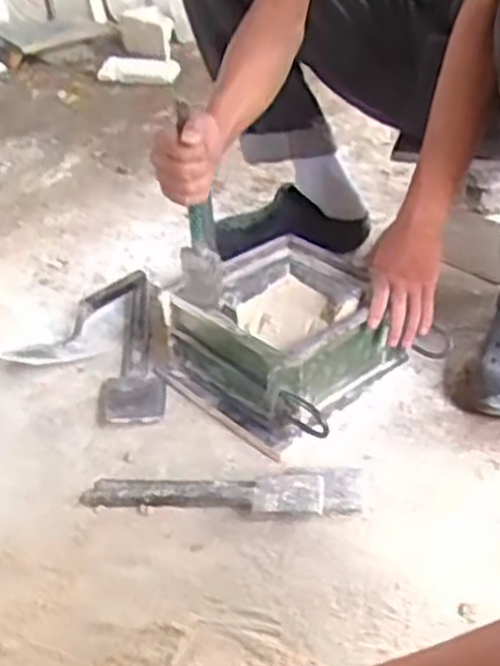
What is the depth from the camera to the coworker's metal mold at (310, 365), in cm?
103.9
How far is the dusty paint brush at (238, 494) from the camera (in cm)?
93.7
